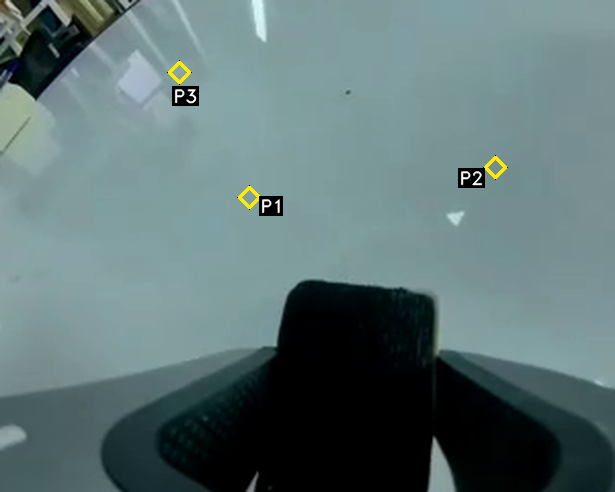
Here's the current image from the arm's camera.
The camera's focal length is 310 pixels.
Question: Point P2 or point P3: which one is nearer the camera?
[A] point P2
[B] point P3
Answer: A

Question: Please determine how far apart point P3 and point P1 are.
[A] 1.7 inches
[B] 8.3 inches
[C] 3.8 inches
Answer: B

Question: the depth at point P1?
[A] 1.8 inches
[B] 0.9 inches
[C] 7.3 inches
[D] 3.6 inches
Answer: C

